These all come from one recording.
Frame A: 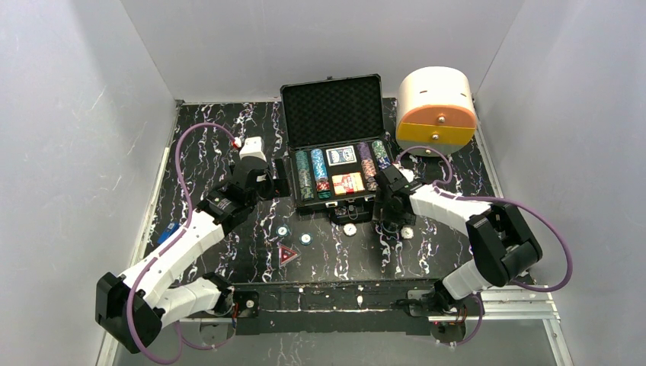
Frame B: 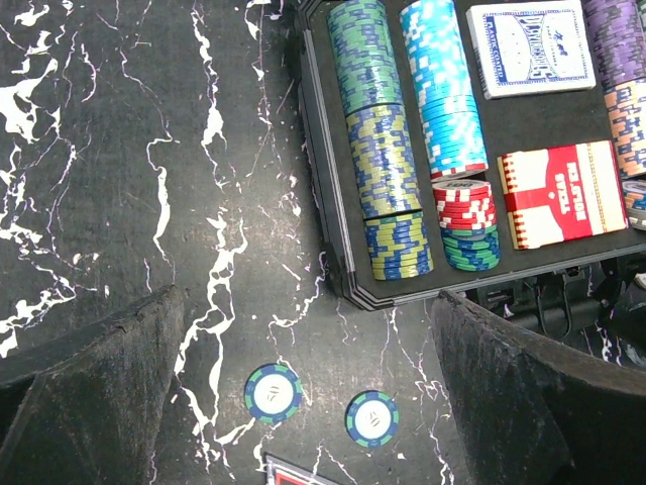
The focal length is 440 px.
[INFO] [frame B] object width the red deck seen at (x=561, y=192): 6 cm
